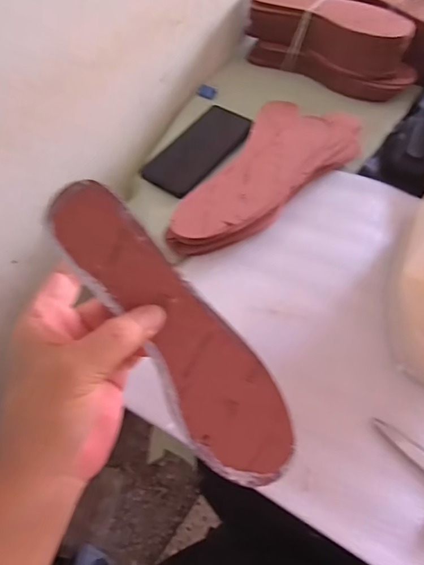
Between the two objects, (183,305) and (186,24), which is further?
(186,24)

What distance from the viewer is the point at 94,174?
1.968 feet

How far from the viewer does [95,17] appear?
0.483m

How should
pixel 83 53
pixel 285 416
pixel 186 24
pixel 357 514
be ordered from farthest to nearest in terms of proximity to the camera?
pixel 186 24 > pixel 83 53 > pixel 357 514 > pixel 285 416

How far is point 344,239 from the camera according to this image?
48.5 cm

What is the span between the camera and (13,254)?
0.543 m

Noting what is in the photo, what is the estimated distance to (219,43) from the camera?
0.663 m

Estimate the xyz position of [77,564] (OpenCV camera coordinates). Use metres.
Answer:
(-0.093, 0.195, 0.301)

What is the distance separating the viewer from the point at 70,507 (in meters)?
0.268

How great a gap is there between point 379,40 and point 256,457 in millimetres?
562

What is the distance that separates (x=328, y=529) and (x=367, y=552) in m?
0.030

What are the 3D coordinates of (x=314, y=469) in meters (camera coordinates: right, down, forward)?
(0.080, 0.148, 0.344)

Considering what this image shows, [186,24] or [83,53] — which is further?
[186,24]

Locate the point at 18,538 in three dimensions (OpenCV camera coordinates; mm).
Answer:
(-111, 146, 249)

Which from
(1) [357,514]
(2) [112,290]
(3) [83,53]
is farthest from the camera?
(3) [83,53]

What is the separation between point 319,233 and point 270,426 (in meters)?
0.263

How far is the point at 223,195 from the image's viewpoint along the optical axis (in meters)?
0.484

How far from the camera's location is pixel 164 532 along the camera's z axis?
0.919m

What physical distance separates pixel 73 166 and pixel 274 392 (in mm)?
421

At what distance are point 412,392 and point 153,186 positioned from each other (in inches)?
15.33

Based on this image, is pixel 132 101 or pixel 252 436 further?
pixel 132 101

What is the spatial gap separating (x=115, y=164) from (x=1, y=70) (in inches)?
8.28

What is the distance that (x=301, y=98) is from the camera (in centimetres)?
66.4
